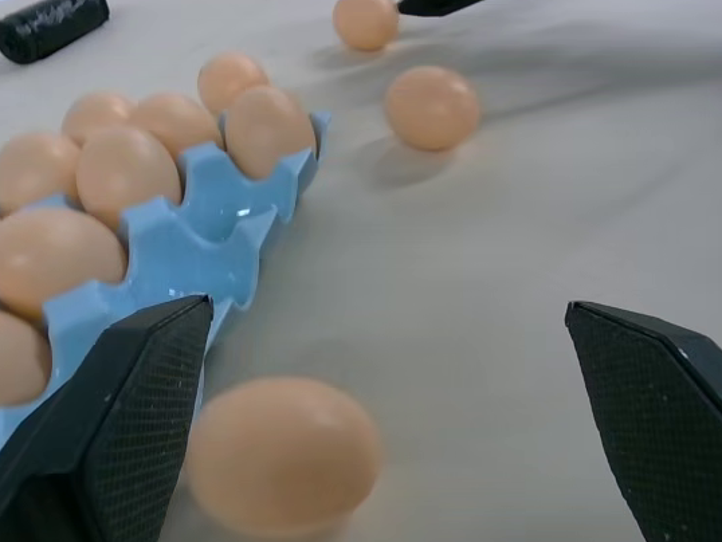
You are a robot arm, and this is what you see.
(1) Please verify whether the lens is less than 30 centimetres from the point at x=26, y=341. Yes or no?
Solution: yes
(2) Please verify whether the lens is less than 13 centimetres from the point at x=422, y=149. Yes or no?
Solution: no
(3) Please verify whether the lens is less than 8 centimetres from the point at x=285, y=529. Yes or no?
Solution: no
(4) Please verify whether the lens is less than 20 centimetres from the point at x=709, y=374. Yes or no?
Solution: yes
(5) Please verify whether the lens is less than 5.4 centimetres from the point at x=646, y=452. Yes or no?
Solution: no
(6) Please verify whether the lens is less than 10 centimetres from the point at x=137, y=513. Yes or no?
Solution: yes
(7) Tell me how far into the scene the point at x=195, y=187 sits, measured from the camera. Round it. Write numbers in words.
Solution: twenty-two centimetres
